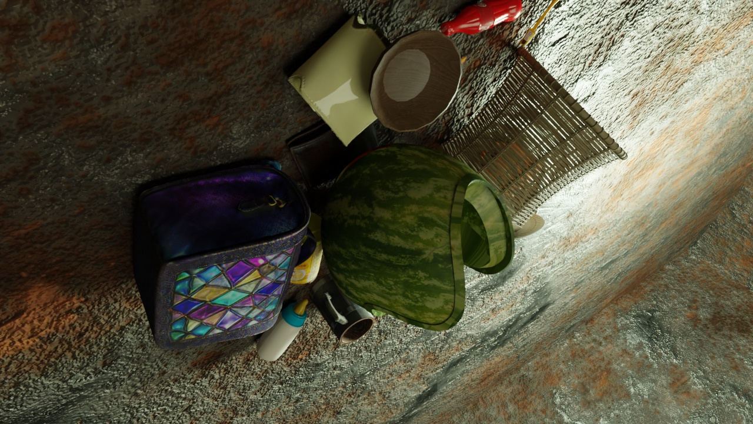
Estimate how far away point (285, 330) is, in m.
0.952
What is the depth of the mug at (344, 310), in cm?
97.3
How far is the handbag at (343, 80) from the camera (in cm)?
63.2
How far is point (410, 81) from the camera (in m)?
0.587
